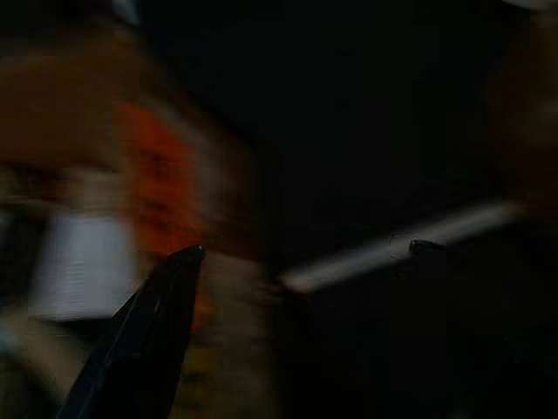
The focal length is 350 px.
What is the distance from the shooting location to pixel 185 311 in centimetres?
9.1

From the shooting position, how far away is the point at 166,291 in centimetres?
8.1

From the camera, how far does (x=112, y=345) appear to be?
6.9 cm

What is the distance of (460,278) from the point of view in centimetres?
9.6
